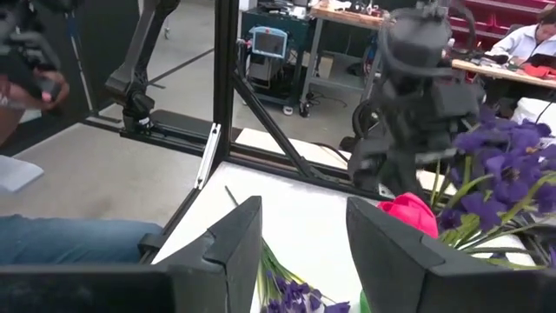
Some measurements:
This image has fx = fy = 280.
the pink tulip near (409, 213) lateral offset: 7.2 cm to the right
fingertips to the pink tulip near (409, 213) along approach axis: 5.9 cm
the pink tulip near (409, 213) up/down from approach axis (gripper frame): 4.0 cm down
